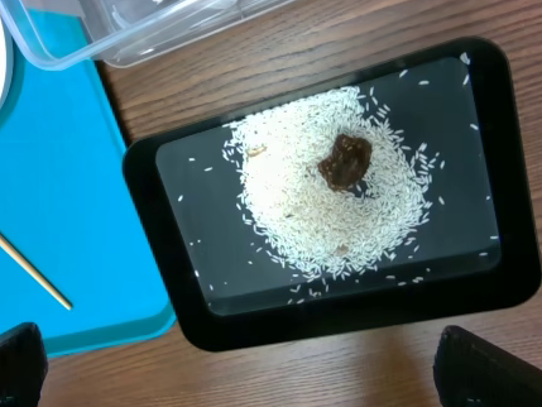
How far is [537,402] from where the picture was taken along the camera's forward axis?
0.068 meters

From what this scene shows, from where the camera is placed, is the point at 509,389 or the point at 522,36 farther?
the point at 522,36

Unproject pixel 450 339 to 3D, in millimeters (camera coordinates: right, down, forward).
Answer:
(39, 30, 94)

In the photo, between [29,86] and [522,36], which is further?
[29,86]

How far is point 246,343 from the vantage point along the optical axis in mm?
351

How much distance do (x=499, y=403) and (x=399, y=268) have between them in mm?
272

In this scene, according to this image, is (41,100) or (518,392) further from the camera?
(41,100)

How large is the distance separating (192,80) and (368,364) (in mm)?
286

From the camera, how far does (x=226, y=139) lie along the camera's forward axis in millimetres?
327

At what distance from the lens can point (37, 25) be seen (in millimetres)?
235

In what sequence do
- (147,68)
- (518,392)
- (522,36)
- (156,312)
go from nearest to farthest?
1. (518,392)
2. (522,36)
3. (147,68)
4. (156,312)

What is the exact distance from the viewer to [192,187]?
343 millimetres

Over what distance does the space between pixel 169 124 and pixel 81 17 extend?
0.337 feet

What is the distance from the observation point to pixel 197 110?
1.074 feet

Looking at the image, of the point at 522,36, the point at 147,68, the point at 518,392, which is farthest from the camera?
the point at 147,68

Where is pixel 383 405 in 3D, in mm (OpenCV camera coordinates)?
(101, 182, 380)

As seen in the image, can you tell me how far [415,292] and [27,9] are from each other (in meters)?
0.340

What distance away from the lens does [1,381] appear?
0.075 m

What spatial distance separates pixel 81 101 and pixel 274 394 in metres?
0.321

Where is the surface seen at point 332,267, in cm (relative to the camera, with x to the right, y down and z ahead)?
(5.1, 5.3, 34.8)

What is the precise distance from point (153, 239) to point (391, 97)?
0.705ft

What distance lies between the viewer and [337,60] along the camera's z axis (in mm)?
304

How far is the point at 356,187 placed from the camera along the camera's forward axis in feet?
1.063
